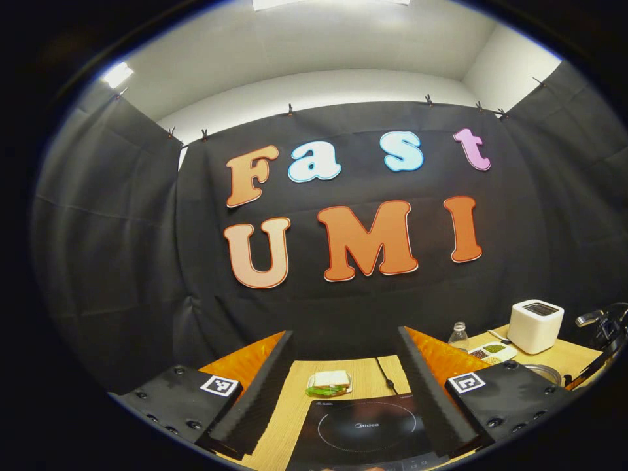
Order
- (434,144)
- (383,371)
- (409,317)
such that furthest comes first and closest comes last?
(434,144) > (409,317) > (383,371)

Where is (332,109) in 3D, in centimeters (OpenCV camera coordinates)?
(8.4, -85.4, 102.2)

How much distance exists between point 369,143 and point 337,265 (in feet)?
2.191

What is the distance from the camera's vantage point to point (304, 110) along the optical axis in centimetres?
106.9

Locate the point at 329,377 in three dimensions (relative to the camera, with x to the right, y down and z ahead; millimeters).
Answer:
(29, 481, 480)

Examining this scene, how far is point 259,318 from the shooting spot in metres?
0.775

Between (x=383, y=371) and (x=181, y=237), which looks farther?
(x=181, y=237)

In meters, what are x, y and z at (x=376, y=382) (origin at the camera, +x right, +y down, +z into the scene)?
(0.172, 0.513, 0.461)

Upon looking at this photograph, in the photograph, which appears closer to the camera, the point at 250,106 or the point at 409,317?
the point at 409,317

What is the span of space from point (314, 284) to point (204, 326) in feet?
1.996

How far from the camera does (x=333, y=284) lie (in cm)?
73.3

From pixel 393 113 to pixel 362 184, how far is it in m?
0.608

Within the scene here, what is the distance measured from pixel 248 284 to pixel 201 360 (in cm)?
52.0

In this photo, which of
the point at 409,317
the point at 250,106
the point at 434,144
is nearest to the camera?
the point at 409,317

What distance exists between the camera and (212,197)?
3.226 ft

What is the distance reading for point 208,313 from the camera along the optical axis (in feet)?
2.662

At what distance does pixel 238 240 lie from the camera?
0.864 meters

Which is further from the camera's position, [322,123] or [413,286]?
[322,123]

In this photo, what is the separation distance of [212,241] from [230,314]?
1.282ft

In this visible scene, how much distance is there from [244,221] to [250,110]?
4.471 feet

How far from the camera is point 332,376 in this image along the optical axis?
48.6 centimetres

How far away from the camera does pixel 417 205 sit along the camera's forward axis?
73.4 centimetres

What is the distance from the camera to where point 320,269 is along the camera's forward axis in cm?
75.4
